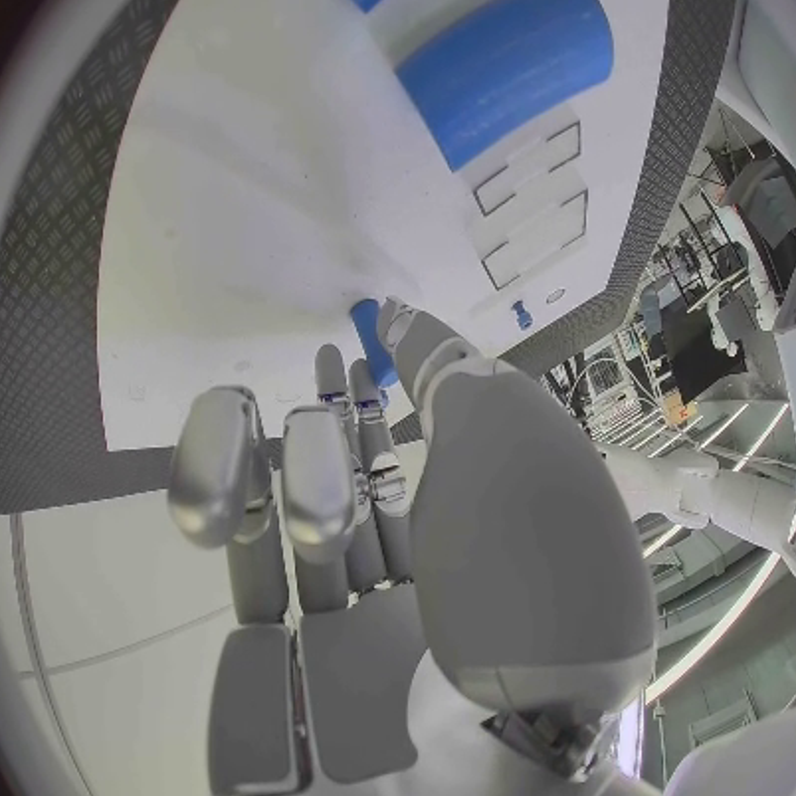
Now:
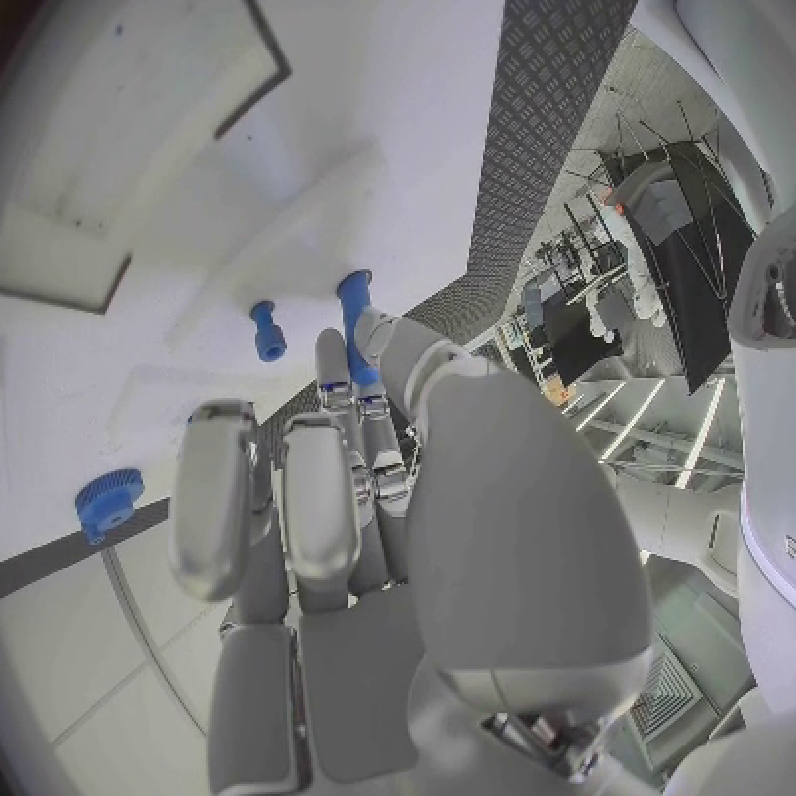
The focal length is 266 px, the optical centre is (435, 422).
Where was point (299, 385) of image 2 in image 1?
[493, 355]
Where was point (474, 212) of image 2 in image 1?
[614, 253]
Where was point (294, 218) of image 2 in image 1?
[545, 262]
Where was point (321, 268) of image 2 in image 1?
[544, 284]
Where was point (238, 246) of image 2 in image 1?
[524, 270]
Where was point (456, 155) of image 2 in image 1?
[610, 231]
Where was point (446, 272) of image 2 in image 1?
[594, 287]
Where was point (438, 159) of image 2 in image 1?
[603, 234]
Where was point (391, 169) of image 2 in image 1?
[584, 241]
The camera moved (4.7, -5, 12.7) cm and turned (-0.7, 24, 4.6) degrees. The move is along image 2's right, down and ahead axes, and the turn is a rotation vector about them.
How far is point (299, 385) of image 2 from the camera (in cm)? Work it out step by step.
Match in image 1: (493, 355)
Lens distortion: too large to triangulate
Depth ≈ 22.5 cm
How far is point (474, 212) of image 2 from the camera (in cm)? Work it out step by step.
Match in image 1: (614, 253)
Lens distortion: too large to triangulate
Depth ≈ 14.8 cm
